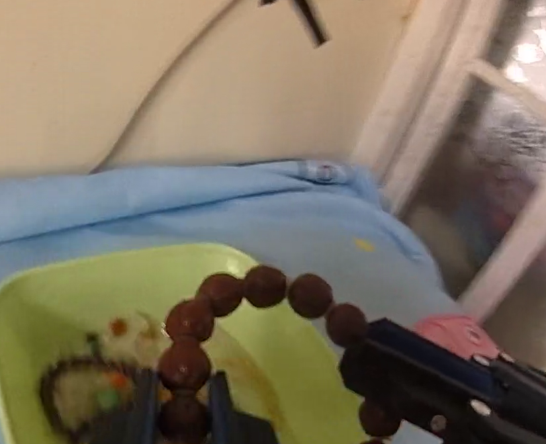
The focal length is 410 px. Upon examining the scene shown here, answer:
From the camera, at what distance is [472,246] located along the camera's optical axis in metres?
0.534

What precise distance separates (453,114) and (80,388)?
55.5cm

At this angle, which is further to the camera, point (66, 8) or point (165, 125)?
point (165, 125)

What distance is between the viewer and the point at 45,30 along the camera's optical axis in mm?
232

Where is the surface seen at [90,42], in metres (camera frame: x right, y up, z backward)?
(-0.125, 0.139, -0.262)

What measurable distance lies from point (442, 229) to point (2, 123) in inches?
22.19

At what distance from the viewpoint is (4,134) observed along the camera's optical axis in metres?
0.253

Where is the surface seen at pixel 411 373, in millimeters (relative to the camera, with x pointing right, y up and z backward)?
(48, -47, -125)

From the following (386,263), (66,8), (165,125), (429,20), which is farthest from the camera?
(429,20)

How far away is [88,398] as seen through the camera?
7.30 inches

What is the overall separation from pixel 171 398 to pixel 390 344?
0.075m

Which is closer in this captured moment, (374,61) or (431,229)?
(374,61)

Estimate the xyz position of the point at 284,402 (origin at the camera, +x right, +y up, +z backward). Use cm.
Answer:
(1.0, -11.0, -23.6)

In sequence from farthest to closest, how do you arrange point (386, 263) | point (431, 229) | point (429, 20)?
point (431, 229)
point (429, 20)
point (386, 263)

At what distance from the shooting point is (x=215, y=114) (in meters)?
0.385

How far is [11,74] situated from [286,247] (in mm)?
275

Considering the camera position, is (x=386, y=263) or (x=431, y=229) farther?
(x=431, y=229)

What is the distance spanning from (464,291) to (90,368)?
0.493 meters

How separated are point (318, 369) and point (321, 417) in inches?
1.09

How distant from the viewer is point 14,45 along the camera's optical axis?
222 mm

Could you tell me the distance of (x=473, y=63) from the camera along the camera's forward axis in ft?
1.591

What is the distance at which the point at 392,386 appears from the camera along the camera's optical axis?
12.6 centimetres

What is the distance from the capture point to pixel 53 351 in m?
0.203
